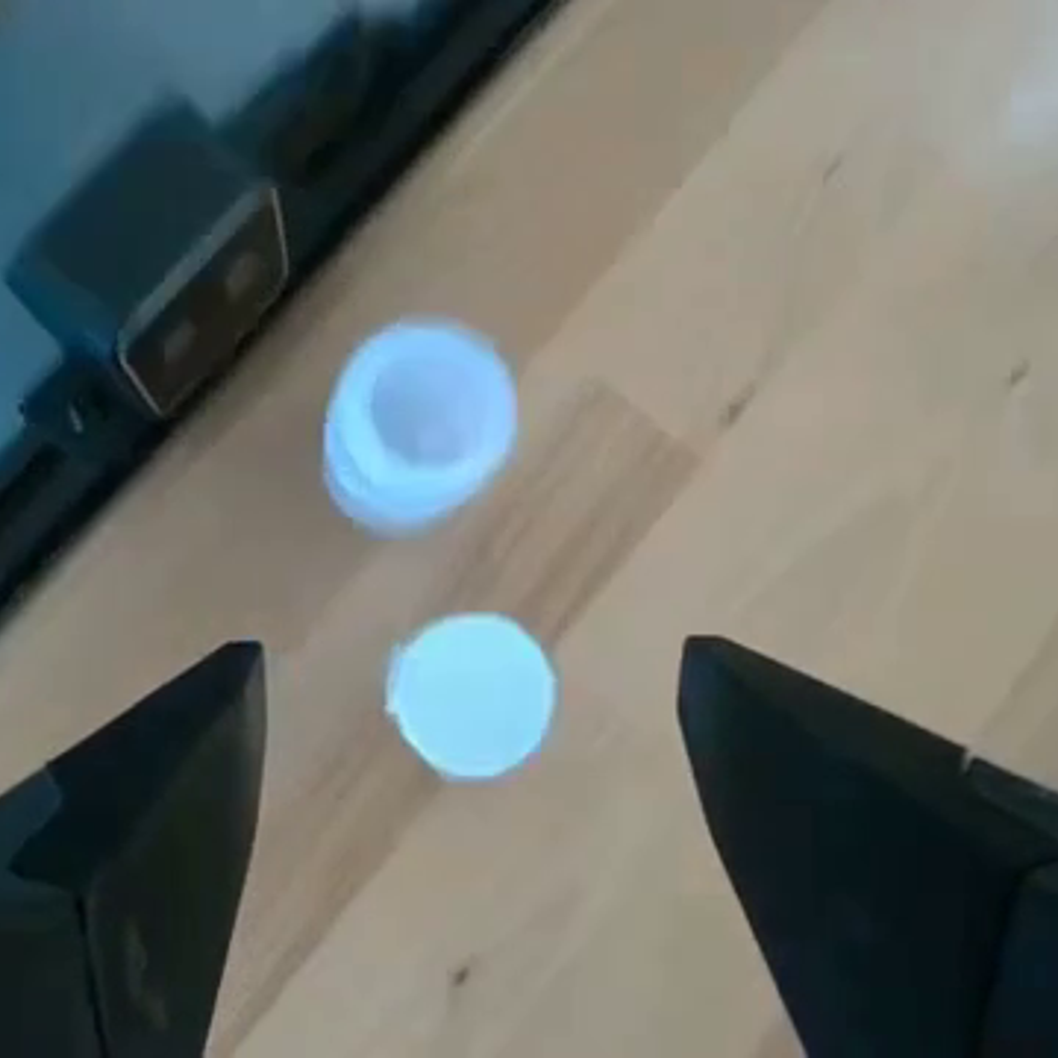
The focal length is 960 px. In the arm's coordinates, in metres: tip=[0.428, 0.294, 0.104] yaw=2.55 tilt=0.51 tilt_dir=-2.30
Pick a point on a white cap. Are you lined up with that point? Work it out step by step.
White cap: at (468, 677)
Spot straight below the gripper: (441, 686)
Offset right in the image ~ 0.004 m
Offset up in the image ~ 0.001 m
Image right, in the arm's axes = (cos(yaw), sin(yaw)) = (cos(2.55), sin(2.55)) = (-0.830, 0.558)
Image up, in the arm's axes = (-sin(yaw), cos(yaw)) = (-0.558, -0.830)
Move = offset right * image right + offset up * image up = 0.004 * (-0.830, 0.558) + 0.001 * (-0.558, -0.830) = (-0.004, 0.001) m
New position = tip + move = (0.428, 0.294) + (-0.004, 0.001) = (0.424, 0.295) m
Length of the move = sqrt((-0.004)**2 + 0.001**2) = 0.004 m
Lined up (within 0.02 m)? 0.004 < 0.02, so yes
